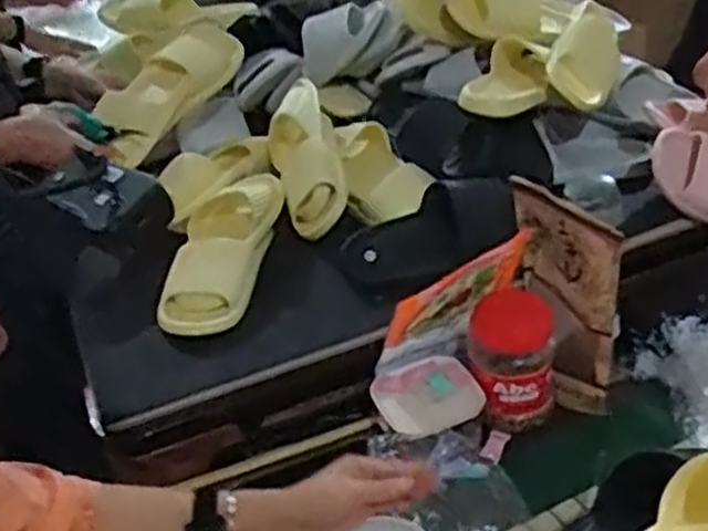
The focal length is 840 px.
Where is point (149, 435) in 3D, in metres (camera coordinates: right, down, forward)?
(-0.208, 0.173, 0.863)

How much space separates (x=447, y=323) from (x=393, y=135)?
1.040 ft

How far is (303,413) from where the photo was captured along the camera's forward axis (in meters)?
0.942

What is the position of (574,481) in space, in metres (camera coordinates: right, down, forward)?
(0.224, 0.220, 0.857)

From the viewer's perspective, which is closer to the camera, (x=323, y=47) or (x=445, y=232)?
(x=445, y=232)

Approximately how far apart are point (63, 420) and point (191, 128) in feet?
1.454

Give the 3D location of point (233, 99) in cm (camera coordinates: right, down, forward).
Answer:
(-17.8, -24.6, 125.0)

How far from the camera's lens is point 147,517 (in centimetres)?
71.6

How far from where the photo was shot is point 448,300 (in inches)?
33.73

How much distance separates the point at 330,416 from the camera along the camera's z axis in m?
0.968

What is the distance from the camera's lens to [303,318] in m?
0.996

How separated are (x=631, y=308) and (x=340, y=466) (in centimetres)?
41.8

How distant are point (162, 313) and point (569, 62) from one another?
2.003ft

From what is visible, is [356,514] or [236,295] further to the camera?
[236,295]

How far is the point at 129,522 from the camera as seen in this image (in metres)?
0.713

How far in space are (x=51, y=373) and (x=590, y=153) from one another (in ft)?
2.514

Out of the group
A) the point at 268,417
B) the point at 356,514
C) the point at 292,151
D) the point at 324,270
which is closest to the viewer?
the point at 356,514

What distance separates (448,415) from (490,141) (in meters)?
0.382

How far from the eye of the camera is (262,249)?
1.057 m

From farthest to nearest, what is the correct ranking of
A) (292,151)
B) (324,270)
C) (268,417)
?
(292,151), (324,270), (268,417)

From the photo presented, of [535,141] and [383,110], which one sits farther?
[383,110]

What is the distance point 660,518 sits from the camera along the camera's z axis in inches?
27.71

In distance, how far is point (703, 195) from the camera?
3.374 ft
